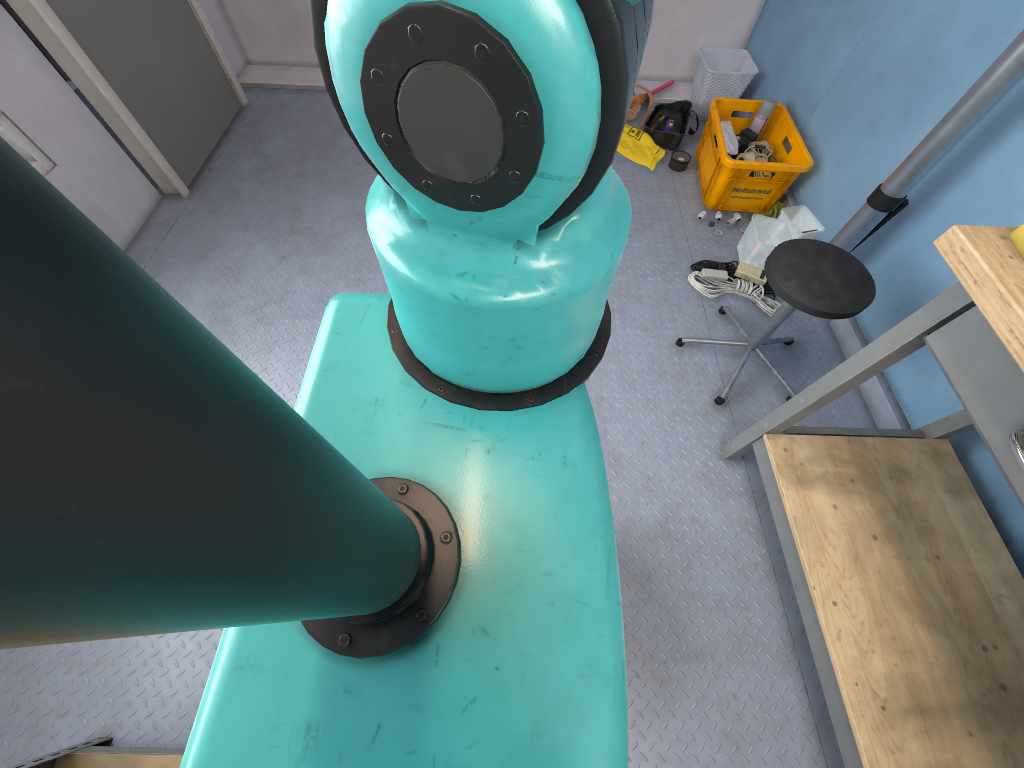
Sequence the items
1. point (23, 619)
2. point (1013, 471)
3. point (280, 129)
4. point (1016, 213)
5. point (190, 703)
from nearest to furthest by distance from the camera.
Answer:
point (23, 619) → point (1013, 471) → point (190, 703) → point (1016, 213) → point (280, 129)

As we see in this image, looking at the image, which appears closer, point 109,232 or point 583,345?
point 583,345

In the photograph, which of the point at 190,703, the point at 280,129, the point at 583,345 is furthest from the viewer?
the point at 280,129

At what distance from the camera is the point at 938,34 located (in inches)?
51.30

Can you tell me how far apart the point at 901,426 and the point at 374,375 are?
180.6cm

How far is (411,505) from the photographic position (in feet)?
0.742

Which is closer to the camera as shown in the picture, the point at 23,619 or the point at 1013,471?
the point at 23,619

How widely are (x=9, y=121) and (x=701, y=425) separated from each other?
2.646 m

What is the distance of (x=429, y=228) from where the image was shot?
0.618 feet

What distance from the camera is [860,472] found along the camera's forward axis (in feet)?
3.620

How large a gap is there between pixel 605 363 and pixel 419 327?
1.385 metres

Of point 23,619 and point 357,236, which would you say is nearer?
point 23,619

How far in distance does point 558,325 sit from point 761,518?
1.399m

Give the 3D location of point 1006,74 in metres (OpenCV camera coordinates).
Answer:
(1.229, -0.769, 0.982)

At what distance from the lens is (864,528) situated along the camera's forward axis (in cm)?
103.0

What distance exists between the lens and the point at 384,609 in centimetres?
19.0

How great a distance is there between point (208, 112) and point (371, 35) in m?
2.863

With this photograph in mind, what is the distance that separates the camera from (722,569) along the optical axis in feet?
3.938

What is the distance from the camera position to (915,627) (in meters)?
0.925

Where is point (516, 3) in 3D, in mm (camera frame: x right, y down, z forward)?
(1, -101, 105)

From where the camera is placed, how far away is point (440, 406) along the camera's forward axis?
0.868ft

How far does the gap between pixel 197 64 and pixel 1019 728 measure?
12.368 ft

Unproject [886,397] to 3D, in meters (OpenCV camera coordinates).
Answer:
(1.340, 0.048, 1.413)
